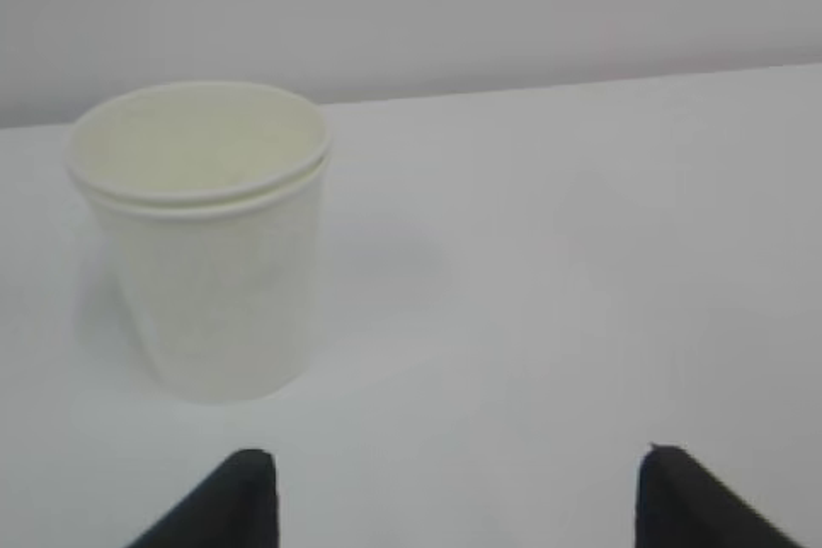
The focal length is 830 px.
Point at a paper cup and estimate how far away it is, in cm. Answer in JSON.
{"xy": [203, 251], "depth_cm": 23.1}
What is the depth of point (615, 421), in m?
0.277
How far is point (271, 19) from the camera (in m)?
0.444
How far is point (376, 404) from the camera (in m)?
0.277
